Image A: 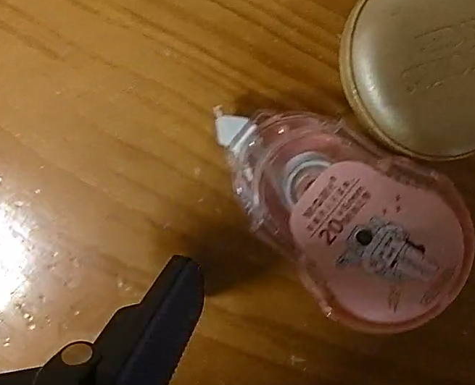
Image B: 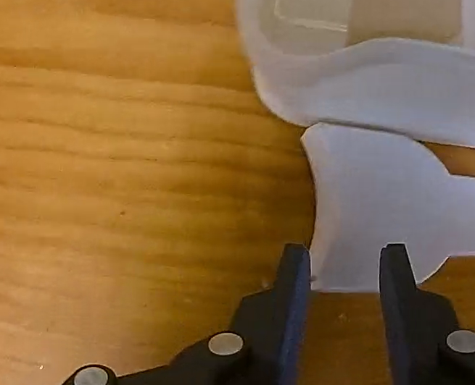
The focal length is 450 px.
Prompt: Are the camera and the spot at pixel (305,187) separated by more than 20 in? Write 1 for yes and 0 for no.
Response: 0

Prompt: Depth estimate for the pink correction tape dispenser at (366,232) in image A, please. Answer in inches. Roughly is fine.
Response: Close to 4 in.

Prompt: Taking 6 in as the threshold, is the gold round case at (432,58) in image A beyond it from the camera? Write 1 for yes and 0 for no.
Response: 0

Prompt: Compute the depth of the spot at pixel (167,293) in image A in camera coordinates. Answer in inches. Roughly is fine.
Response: The camera is 4 in from the spot at pixel (167,293) in image A.

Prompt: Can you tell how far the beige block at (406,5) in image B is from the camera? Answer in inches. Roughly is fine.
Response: The beige block at (406,5) in image B sits about 4 in away.

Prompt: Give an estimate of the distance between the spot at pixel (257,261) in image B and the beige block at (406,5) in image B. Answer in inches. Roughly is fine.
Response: Best guess: 4 in.

